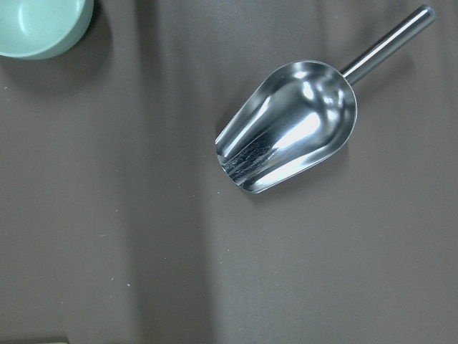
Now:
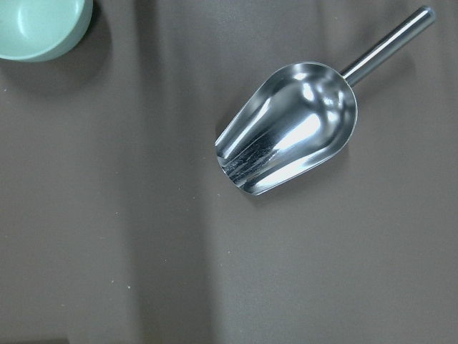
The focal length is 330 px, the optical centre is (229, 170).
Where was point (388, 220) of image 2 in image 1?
[388, 219]
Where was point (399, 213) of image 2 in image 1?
[398, 212]
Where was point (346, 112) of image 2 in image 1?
[346, 110]
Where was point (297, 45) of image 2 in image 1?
[297, 44]
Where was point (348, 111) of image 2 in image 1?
[348, 110]
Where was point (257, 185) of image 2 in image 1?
[257, 183]
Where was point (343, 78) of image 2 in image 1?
[343, 77]
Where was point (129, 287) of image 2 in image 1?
[128, 285]
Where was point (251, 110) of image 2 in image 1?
[251, 108]
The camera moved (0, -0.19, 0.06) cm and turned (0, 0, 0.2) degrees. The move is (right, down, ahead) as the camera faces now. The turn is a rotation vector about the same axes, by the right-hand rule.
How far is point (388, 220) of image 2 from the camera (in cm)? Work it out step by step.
Same point in image 1: (388, 219)
Lens distortion: small
Without the rotation = (388, 219) rotated by (0, 0, -0.2) degrees = (388, 218)
Disparity in y = 218 - 220 = -2 px, too small to triangulate
Depth: about 34.7 cm
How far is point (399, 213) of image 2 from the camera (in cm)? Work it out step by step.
Same point in image 1: (398, 212)
Lens distortion: small
Without the rotation = (398, 212) rotated by (0, 0, -0.2) degrees = (398, 211)
Disparity in y = 211 - 213 = -2 px, too small to triangulate
Depth: about 34.6 cm
